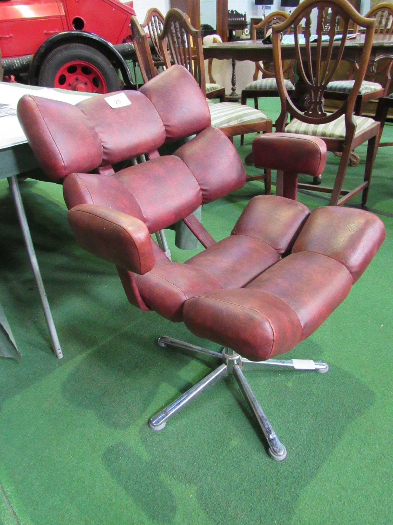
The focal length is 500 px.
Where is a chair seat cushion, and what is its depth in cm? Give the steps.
Position in the image: (271, 306)
Endpoints: (194, 333), (351, 276)
Size in the image = √((351 − 194)² + (333 − 276)²) = 167 px
Real size ≈ 36.5 cm
Distance from the camera = focal length × real size ÷ size in the image = 500 × 36.5 ÷ 167 = 109.3 cm
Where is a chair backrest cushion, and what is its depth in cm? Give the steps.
Position in the image: (112, 126)
Endpoints: (30, 143), (205, 102)
Size in the image = √((205 − 30)² + (143 − 102)²) = 180 px
Real size ≈ 47.9 cm
Distance from the camera = focal length × real size ÷ size in the image = 500 × 47.9 ÷ 180 = 133.1 cm
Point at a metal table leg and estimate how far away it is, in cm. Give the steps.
Position in the image: (34, 263)
Endpoints: (11, 177), (59, 358)
Size in the image = √((59 − 11)² + (358 − 177)²) = 187 px
Real size ≈ 55.6 cm
Distance from the camera = focal length × real size ÷ size in the image = 500 × 55.6 ÷ 187 = 148.7 cm
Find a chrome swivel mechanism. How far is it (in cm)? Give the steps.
Position in the image: (234, 370)
Endpoints: (158, 343), (325, 372)
Size in the image = √((325 − 158)² + (372 − 343)²) = 169 px
Real size ≈ 48.6 cm
Distance from the camera = focal length × real size ÷ size in the image = 500 × 48.6 ÷ 169 = 143.8 cm
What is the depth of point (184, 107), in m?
1.463
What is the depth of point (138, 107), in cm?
141.2
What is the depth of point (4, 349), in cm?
159.2
